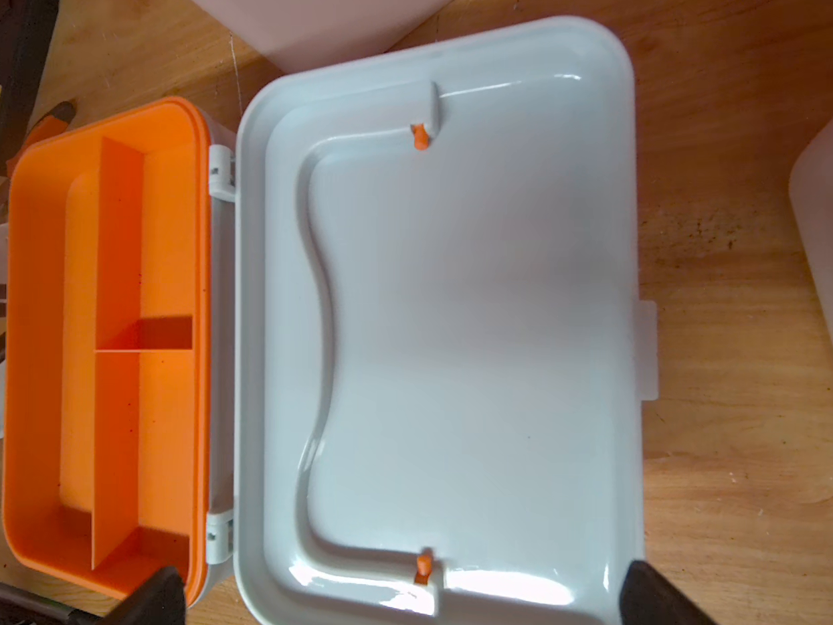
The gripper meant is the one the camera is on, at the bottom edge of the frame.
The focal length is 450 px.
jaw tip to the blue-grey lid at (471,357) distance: 10.4 cm
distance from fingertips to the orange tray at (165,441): 19.0 cm
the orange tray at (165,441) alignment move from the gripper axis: left: 12.8 cm / down: 6.5 cm
